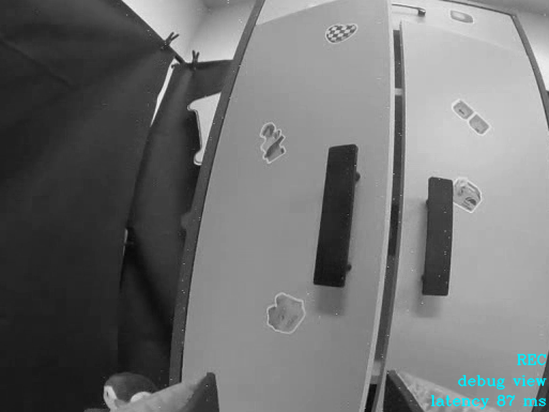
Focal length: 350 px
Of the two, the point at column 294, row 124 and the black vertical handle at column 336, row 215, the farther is the point at column 294, row 124.
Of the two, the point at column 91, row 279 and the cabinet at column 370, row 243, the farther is the point at column 91, row 279.
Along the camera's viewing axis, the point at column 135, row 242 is 1032 millimetres out.
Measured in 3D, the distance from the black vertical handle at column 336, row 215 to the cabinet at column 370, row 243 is 50 millimetres.
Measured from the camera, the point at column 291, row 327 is 365 millimetres away.
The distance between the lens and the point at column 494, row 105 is 397 millimetres.
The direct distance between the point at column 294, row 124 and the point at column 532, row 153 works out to 334 millimetres.
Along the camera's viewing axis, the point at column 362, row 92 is 412 millimetres out.
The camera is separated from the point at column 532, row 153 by 376 millimetres.
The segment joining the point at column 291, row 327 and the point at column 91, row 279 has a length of 733 millimetres.
